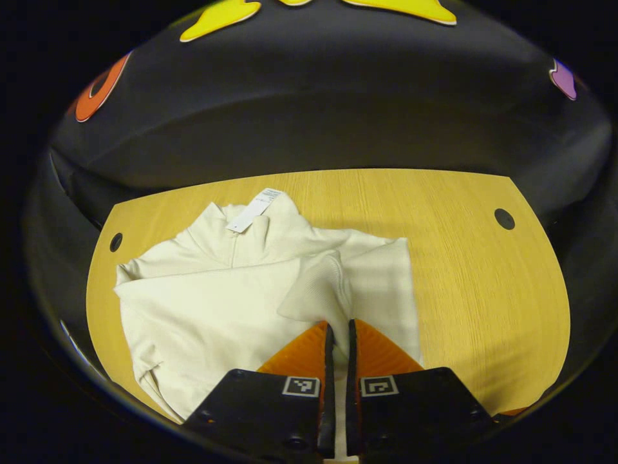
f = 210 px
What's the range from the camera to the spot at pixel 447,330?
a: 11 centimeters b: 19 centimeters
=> b
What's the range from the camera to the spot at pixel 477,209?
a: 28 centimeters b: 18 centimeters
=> a
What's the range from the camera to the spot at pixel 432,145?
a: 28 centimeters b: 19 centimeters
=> a
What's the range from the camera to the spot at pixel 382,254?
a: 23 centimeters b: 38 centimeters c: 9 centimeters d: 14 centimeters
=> a
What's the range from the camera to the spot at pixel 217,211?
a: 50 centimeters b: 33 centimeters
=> b
